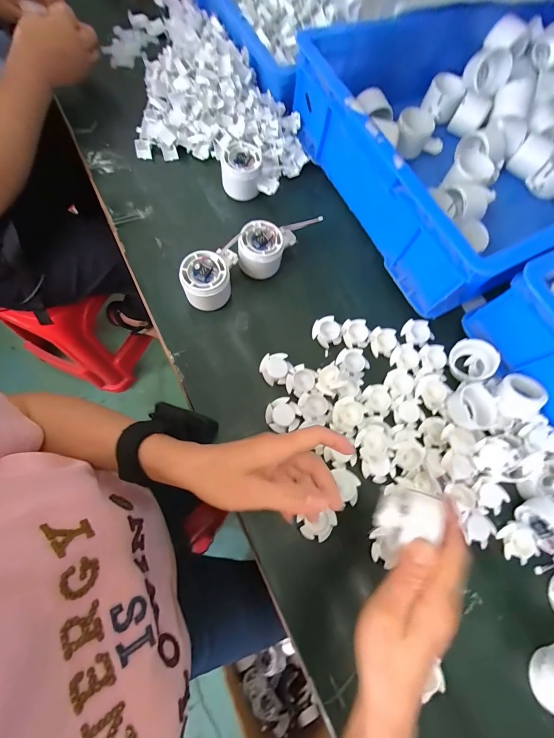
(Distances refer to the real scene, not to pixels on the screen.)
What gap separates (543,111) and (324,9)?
407mm

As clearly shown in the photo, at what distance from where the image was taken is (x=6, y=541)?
0.580ft

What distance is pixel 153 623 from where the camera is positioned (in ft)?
0.742

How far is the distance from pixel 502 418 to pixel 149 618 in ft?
1.378

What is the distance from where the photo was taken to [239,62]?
19.25 inches

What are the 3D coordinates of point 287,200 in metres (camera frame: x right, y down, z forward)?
(0.016, -0.262, 0.490)

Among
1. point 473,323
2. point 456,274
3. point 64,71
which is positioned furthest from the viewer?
point 64,71

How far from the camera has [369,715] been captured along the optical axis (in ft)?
0.667

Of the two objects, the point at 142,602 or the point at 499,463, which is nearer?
the point at 142,602

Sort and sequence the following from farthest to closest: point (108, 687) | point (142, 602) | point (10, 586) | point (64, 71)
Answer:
point (64, 71)
point (142, 602)
point (108, 687)
point (10, 586)

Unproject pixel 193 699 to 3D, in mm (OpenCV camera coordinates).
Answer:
(-229, 902, 863)

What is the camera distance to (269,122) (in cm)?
47.8

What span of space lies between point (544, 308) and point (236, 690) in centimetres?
97.6

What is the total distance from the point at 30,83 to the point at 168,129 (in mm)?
271

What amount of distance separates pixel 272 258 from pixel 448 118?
1.497 feet

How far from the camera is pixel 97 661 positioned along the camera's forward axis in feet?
0.622

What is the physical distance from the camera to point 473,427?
1.226 ft

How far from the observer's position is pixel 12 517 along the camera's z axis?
187mm

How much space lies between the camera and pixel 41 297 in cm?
62.1

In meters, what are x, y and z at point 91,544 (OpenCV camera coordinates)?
(-0.122, 0.116, 0.208)

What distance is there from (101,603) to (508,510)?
424mm

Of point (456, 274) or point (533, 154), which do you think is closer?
point (456, 274)

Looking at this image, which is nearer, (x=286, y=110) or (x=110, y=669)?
(x=110, y=669)
